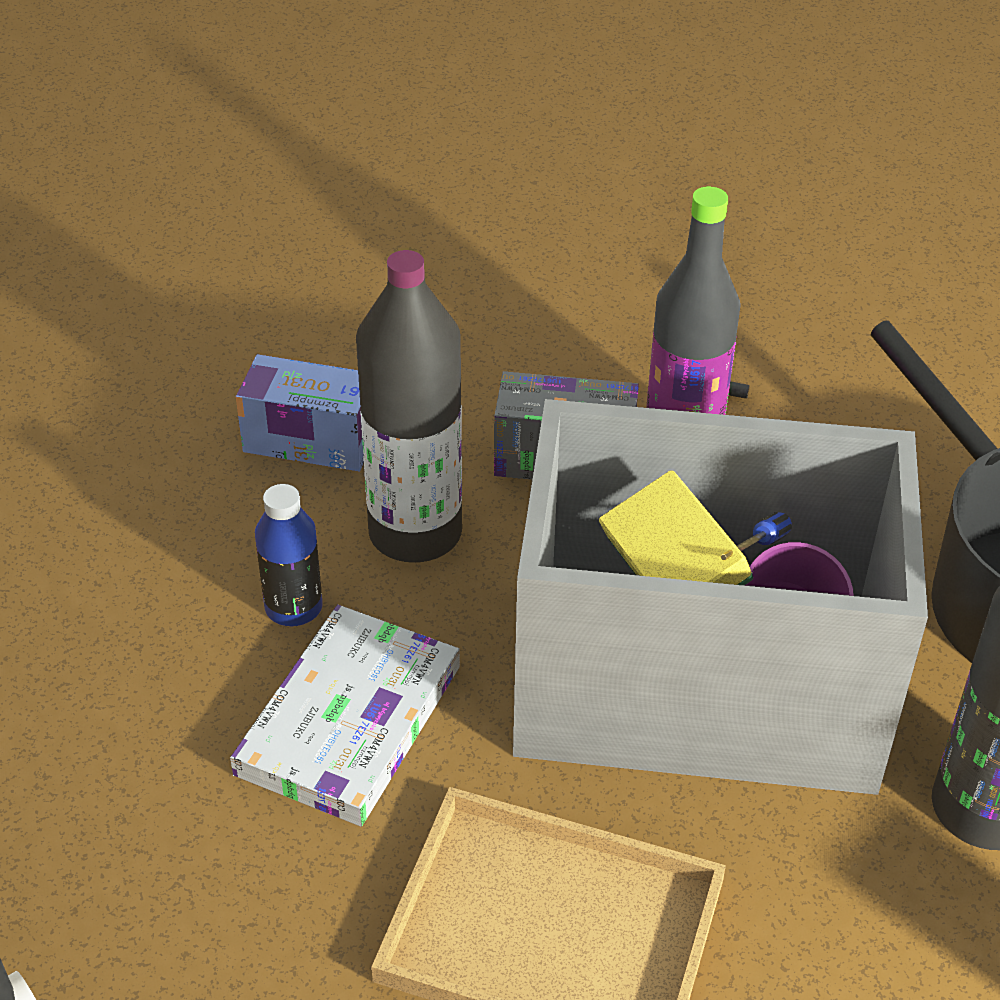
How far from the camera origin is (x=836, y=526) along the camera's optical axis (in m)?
1.463

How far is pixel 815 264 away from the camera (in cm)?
191.2

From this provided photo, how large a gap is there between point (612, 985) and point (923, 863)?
10.77 inches

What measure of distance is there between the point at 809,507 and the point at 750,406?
1.019 feet

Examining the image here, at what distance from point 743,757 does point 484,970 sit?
0.900 ft

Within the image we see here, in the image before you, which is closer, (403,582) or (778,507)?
(778,507)

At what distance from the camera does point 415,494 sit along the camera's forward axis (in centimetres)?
152.7

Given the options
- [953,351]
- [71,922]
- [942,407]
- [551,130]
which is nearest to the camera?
[71,922]

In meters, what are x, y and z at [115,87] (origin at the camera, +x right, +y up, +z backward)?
(-0.478, 0.513, -2.153)

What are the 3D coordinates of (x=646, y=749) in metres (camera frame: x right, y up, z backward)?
(0.119, -0.203, -1.407)

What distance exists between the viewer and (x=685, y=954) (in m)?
1.304

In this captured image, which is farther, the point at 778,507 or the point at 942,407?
the point at 942,407

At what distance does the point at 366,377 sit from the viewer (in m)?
1.453

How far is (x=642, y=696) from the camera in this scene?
136.0 centimetres

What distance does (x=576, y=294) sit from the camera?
1.870 meters

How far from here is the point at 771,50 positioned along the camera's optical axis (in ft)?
7.313

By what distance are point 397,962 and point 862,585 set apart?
0.523 m
